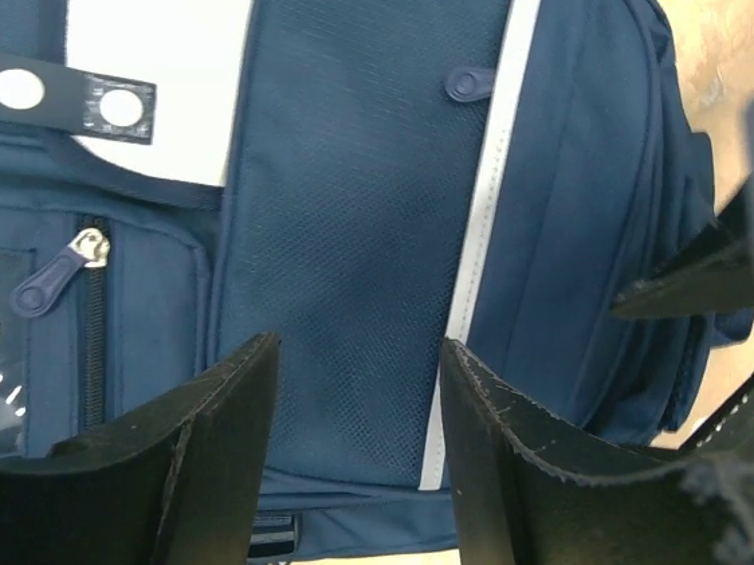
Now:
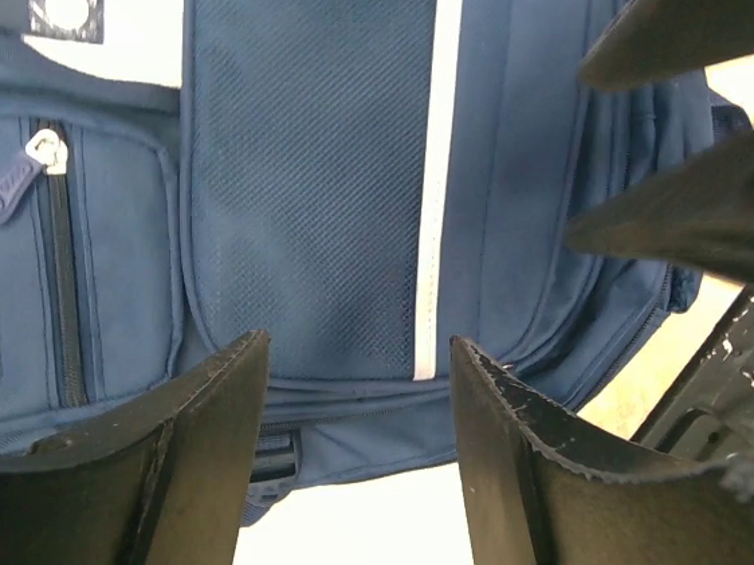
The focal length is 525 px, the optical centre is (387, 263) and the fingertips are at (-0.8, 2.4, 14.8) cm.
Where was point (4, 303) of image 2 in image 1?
[36, 389]
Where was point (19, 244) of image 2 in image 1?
[55, 335]
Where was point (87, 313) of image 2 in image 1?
[112, 400]
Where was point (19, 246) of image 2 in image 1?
[55, 336]
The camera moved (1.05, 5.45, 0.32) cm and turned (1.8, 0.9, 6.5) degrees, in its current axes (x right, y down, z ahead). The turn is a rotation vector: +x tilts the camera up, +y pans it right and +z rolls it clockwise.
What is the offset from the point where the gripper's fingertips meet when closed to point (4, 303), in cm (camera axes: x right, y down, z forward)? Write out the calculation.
In image 1: (36, 389)
Lens distortion: small
Without the rotation = (36, 389) rotated by (-1.8, -0.9, -6.5) degrees = (38, 448)
Disparity in y = 448 − 303 = 145 px
Pixels from centre = 448 − 263 = 185 px
Depth = (focal length × move down − pixels from centre × move ahead) ÷ disparity = (525 × 5.45 − 185 × 0.32) ÷ 145 = (2861.25 − 59.2) ÷ 145 = 2802.05 ÷ 145 = 19.3 cm
Right of the camera ≈ -14.3 cm
Down from the camera ≈ 1.5 cm
From the fingertips = (right, down, depth) − fingertips = (-14.3, 1.5, 19.3) − (-0.8, 2.4, 14.8) = (-13.5, -0.9, 4.5) cm
Is that point where the fingertips would close? no
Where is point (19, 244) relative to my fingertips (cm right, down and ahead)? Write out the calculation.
In image 1: (55, 335)
Lens distortion: small
Without the rotation = (55, 335) rotated by (-1.8, -0.9, -6.5) degrees = (53, 391)
Disparity in y = 391 − 244 = 147 px
Pixels from centre = 391 − 263 = 128 px
Depth = (focal length × move down − pixels from centre × move ahead) ÷ disparity = (525 × 5.45 − 128 × 0.32) ÷ 147 = (2861.25 − 40.96) ÷ 147 = 2820.29 ÷ 147 = 19.2 cm
Right of the camera ≈ -13.7 cm
Down from the camera ≈ -0.7 cm
From the fingertips = (right, down, depth) − fingertips = (-13.7, -0.7, 19.2) − (-0.8, 2.4, 14.8) = (-12.9, -3.1, 4.4) cm
Is that point where the fingertips would close? no
